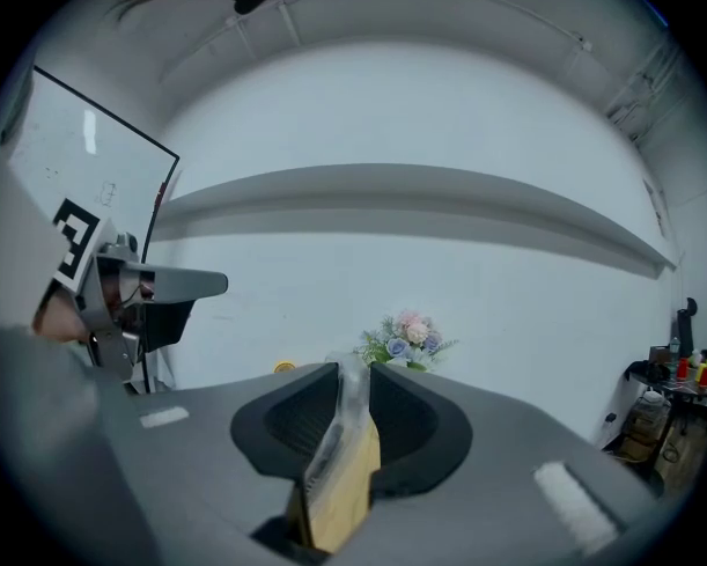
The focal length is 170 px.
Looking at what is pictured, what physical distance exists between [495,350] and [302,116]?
3.596ft

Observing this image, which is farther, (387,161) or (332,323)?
(332,323)

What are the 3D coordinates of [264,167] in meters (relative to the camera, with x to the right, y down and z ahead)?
(-0.300, -0.385, 0.481)

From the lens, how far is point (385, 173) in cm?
45.6

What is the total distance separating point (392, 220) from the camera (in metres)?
0.564

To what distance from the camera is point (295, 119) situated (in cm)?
49.8

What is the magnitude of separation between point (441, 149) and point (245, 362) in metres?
0.988

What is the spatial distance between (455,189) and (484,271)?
0.288m

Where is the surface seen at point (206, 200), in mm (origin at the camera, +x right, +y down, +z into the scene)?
(-688, -377, 625)

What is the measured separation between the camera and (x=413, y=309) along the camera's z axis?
52.8cm

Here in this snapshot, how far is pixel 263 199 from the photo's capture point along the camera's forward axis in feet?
2.115

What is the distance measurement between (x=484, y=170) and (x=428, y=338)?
489 mm

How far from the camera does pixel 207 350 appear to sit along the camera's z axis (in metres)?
0.619

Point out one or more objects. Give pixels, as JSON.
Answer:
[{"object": "calculator", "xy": [339, 441]}]

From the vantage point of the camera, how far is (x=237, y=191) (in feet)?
1.886

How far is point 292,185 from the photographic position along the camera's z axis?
1.808ft

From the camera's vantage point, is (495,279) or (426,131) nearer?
(426,131)

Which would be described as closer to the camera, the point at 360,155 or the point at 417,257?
the point at 360,155
